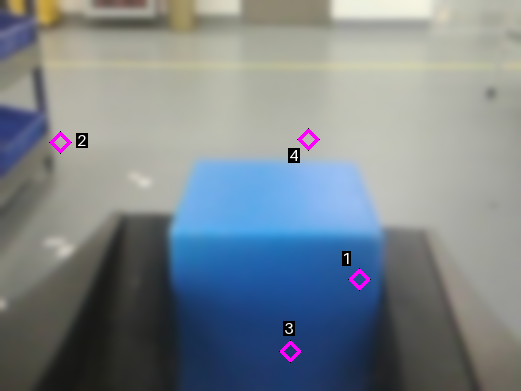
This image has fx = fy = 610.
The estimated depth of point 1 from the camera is 92 mm.
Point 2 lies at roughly 2934 mm from the camera.
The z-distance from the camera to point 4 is 2946 mm.
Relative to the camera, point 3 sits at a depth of 98 mm.
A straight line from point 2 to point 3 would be 3011 mm long.
